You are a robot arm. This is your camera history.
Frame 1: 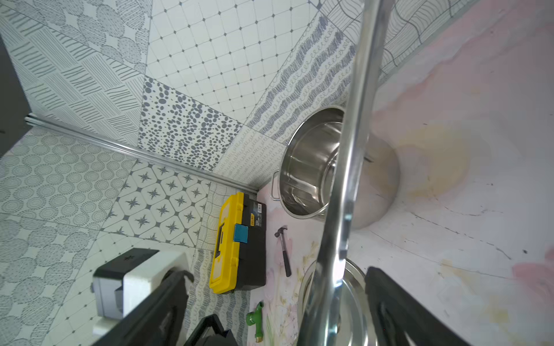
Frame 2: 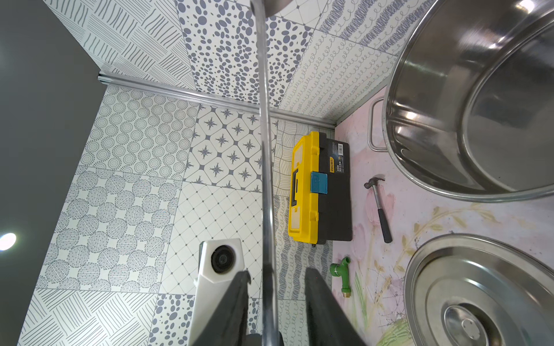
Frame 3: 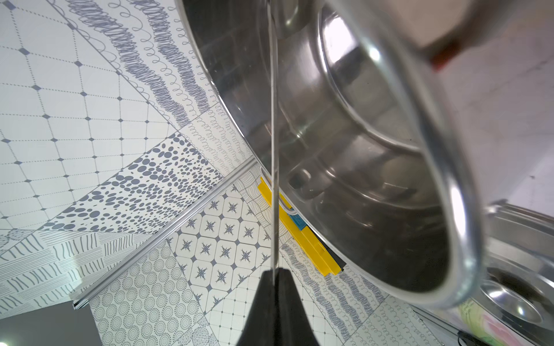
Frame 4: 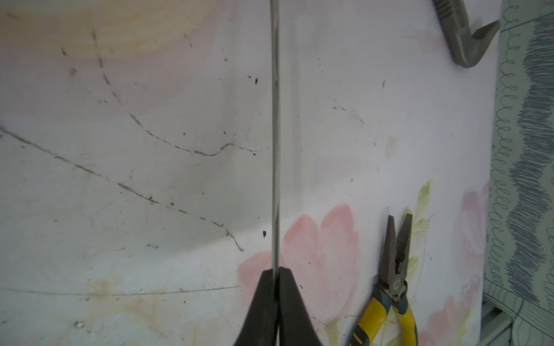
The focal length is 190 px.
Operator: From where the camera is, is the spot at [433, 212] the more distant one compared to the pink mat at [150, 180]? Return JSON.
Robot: {"result": true}
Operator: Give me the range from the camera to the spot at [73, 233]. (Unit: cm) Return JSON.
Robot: {"result_cm": 9.9}
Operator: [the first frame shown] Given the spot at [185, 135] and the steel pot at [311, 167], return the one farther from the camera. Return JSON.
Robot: {"result": "spot at [185, 135]"}
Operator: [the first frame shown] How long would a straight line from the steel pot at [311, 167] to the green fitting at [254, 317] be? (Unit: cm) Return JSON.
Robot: {"result_cm": 55.4}
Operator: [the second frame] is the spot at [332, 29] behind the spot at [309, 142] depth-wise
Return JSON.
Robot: {"result": false}
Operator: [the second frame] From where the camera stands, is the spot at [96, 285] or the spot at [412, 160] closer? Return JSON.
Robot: {"result": "spot at [412, 160]"}
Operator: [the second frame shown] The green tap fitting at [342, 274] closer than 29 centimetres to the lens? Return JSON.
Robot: {"result": false}
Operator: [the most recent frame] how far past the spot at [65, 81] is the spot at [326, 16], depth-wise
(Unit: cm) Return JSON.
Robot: {"result_cm": 4.1}
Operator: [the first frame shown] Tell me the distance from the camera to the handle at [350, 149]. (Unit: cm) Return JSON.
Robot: {"result_cm": 8.3}
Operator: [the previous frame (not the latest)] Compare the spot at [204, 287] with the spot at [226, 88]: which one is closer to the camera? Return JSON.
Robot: {"result": "spot at [226, 88]"}
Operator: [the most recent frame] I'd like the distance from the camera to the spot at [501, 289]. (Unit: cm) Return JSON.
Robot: {"result_cm": 30.7}
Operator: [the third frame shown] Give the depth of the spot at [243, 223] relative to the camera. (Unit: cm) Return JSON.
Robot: {"result_cm": 79.6}
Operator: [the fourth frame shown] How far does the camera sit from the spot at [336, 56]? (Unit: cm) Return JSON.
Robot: {"result_cm": 13.8}
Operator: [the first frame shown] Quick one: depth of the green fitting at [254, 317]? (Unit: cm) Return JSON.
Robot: {"result_cm": 71.1}
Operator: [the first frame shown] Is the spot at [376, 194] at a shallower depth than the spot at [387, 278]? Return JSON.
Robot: {"result": false}
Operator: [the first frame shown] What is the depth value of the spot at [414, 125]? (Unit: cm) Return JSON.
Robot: {"result_cm": 45.0}
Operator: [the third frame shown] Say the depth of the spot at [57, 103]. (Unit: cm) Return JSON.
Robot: {"result_cm": 27.5}
